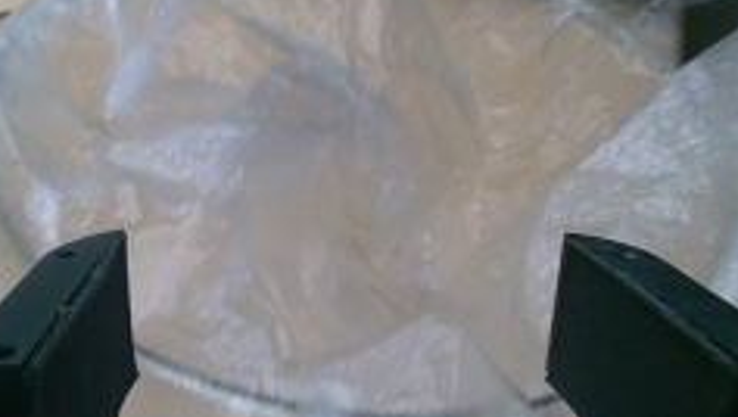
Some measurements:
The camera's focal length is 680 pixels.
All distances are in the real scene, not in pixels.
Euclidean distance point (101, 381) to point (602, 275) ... 69 mm
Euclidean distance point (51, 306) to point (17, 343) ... 9 mm
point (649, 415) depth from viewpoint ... 86 mm
